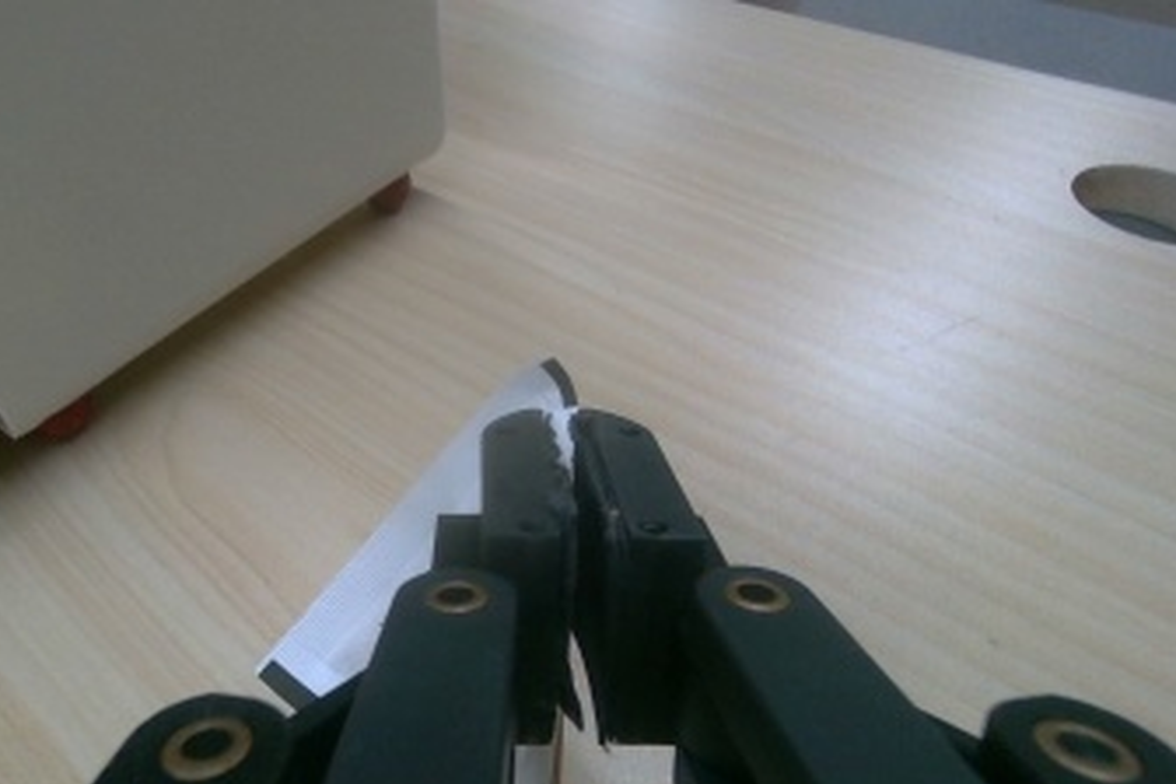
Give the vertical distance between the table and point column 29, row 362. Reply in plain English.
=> Measured up from the table, point column 29, row 362 is at 3.3 centimeters.
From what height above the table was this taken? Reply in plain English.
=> The camera is 14.4 centimeters above the table.
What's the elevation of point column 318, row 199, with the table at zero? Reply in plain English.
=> Point column 318, row 199 is 2.8 centimeters above the table.
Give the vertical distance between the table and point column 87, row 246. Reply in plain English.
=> Relative to the table, the height of point column 87, row 246 is 5.0 centimeters.
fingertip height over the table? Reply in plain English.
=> The tool tip's height over the table is 5.6 centimeters.
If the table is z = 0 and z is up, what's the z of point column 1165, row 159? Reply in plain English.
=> Relative to the table, the height of point column 1165, row 159 is 0.0 centimeters.
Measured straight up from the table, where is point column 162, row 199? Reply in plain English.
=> Measured up from the table, point column 162, row 199 is at 5.1 centimeters.
